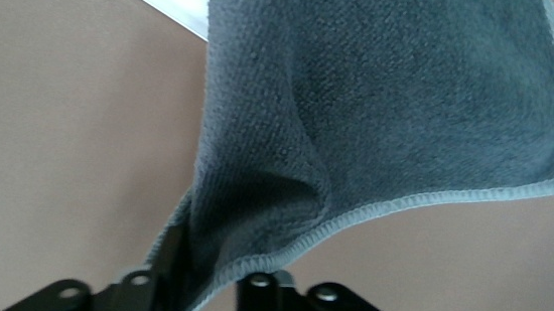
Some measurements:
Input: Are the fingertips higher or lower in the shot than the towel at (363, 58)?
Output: lower
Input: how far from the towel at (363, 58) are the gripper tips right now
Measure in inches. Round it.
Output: approx. 4 inches
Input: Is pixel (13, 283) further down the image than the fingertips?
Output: yes
